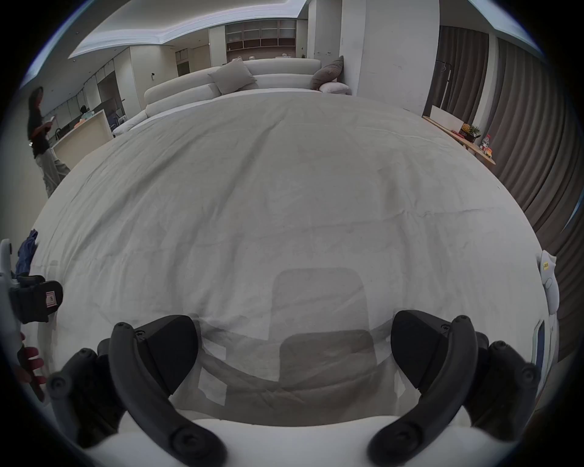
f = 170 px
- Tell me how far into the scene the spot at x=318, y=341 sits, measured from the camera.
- ~5.4 in
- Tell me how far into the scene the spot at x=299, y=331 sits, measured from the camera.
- ~5.6 in
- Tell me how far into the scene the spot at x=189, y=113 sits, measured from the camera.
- ~16.2 in
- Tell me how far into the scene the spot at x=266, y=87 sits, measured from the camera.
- ~58.1 in
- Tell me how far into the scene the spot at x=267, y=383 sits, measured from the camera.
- ~4.5 in
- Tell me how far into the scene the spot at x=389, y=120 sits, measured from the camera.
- ~14.2 in
